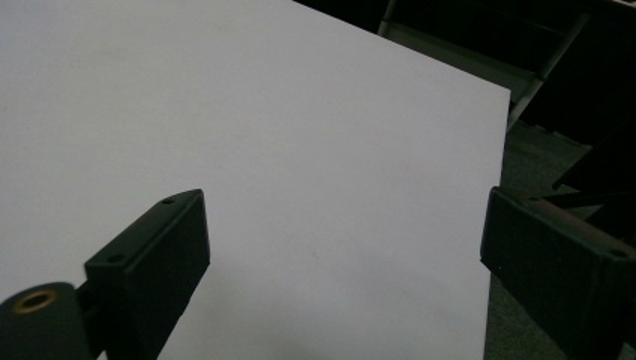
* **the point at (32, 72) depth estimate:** 213 mm
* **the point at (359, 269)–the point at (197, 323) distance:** 77 mm
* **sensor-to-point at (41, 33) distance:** 250 mm
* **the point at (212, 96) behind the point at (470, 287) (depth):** 72 mm
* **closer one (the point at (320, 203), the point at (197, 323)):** the point at (197, 323)
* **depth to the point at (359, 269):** 161 mm
